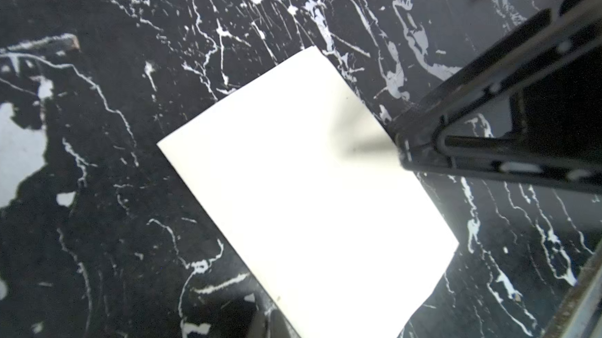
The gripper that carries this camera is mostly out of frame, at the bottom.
- the paper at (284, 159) distance along gripper axis: 5.1cm
- sideways offset of the paper from fingertips: right by 0.8cm
- the paper vertical offset from gripper line, tool frame: up by 4.9cm
